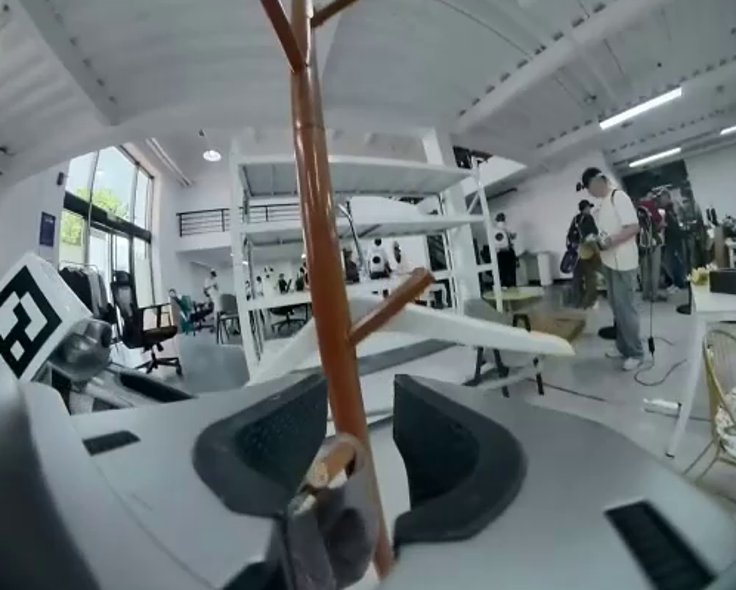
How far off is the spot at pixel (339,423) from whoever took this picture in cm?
19.8 centimeters or so.
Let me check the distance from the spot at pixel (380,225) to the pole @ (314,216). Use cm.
The distance is about 141.6 centimeters.
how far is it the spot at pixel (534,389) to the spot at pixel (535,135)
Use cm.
Looks like 350.8 centimeters.
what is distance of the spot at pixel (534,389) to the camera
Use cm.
About 148.8 centimeters from the camera.
